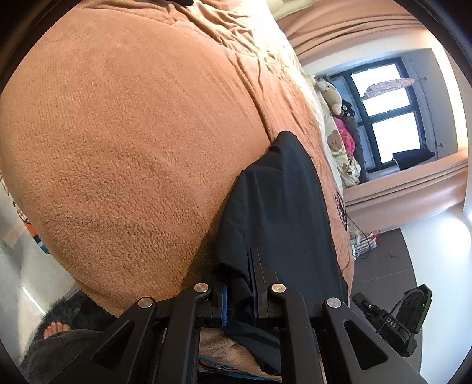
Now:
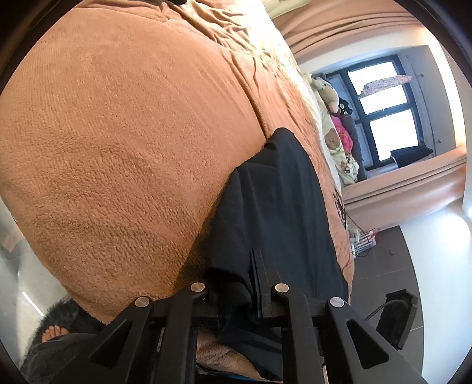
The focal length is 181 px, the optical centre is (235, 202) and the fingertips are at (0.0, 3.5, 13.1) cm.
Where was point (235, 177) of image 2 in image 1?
[242, 180]
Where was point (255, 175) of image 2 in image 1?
[261, 178]
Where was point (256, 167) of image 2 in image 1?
[262, 170]
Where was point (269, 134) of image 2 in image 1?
[273, 137]
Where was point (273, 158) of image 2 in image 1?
[278, 161]
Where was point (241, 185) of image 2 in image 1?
[247, 187]
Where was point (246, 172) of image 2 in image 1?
[253, 174]
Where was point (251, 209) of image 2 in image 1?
[256, 211]
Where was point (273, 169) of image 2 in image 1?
[278, 171]
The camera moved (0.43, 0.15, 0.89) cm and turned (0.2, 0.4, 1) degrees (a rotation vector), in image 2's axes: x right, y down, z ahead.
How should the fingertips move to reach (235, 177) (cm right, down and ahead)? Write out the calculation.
Match in image 1: (242, 180)
Lens distortion: small
With the camera's turn undone = (242, 180) rotated by (-0.2, -0.4, -1) degrees = (240, 181)
Shift in x = 240 − 235 = 5 px, too small to triangulate
Depth ≈ 15.7 cm
Right of the camera = (x − centre x) × depth ÷ focal length = (235 − 235) × 15.7 ÷ 181 = 0.0 cm
Down from the camera = (y − centre y) × depth ÷ focal length = (177 − 202) × 15.7 ÷ 181 = -2.2 cm
From the fingertips = (right, down, depth) − fingertips = (0.0, -2.2, 15.7) − (0.0, 3.5, 13.1) = (0.0, -5.7, 2.6) cm
Is that point where the fingertips would close? no
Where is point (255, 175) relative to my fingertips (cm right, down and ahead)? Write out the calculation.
Match in image 1: (261, 178)
Lens distortion: small
With the camera's turn undone = (261, 178) rotated by (-0.2, -0.4, -1) degrees = (259, 178)
Shift in x = 259 − 255 = 4 px, too small to triangulate
Depth ≈ 17.2 cm
Right of the camera = (x − centre x) × depth ÷ focal length = (255 − 235) × 17.2 ÷ 181 = 1.9 cm
Down from the camera = (y − centre y) × depth ÷ focal length = (175 − 202) × 17.2 ÷ 181 = -2.6 cm
From the fingertips = (right, down, depth) − fingertips = (1.9, -2.6, 17.2) − (0.0, 3.5, 13.1) = (1.9, -6.1, 4.1) cm
Is that point where the fingertips would close? no
